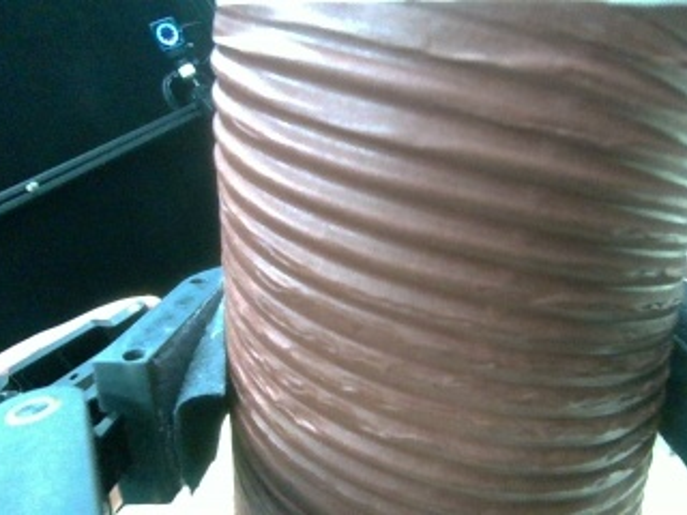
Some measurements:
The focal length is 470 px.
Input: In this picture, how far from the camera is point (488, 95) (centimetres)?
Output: about 4.5 centimetres
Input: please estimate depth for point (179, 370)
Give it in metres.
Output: about 0.073 metres
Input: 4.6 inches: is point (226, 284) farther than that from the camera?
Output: no
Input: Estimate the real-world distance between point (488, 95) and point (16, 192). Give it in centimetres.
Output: about 127.9 centimetres
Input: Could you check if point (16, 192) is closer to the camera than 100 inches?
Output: yes
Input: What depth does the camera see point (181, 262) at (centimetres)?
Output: about 134.8 centimetres
